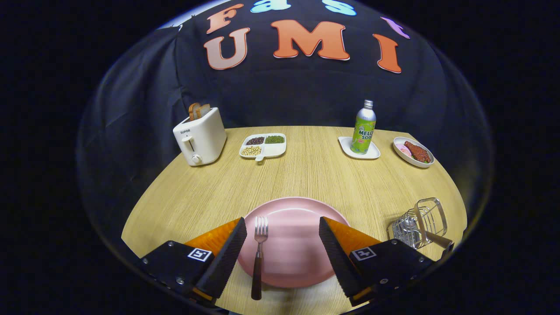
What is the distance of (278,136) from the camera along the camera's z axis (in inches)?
20.86

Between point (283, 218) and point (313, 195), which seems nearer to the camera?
point (283, 218)

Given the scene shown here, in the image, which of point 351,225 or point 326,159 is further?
point 326,159

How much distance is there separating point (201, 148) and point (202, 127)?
7.5 centimetres

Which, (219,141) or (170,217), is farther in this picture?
(219,141)

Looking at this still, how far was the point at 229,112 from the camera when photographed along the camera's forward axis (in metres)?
0.707

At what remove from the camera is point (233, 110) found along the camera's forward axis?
2.289ft

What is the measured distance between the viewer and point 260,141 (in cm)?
50.4

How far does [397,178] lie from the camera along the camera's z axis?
1.027 feet

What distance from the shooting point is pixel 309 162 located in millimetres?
412

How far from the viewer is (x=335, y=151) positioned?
452 millimetres

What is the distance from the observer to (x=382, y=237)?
19.0 cm

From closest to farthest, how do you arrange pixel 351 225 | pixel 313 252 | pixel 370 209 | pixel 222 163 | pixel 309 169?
pixel 313 252 < pixel 351 225 < pixel 370 209 < pixel 309 169 < pixel 222 163

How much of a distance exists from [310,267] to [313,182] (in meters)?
0.227

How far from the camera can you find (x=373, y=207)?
10.09 inches

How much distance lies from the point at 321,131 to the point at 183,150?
53.2 centimetres

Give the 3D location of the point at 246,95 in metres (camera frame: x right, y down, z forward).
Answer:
(-0.181, -0.391, 0.625)

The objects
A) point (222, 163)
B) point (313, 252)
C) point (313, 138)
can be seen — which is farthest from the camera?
point (313, 138)

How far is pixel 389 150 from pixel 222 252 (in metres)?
0.583

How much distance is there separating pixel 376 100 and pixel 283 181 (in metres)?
0.630

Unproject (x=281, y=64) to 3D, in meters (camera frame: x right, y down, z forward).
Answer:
(-0.008, -0.505, 0.488)

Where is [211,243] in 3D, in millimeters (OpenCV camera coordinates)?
(-56, 71, 85)

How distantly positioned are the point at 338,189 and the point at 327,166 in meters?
0.093
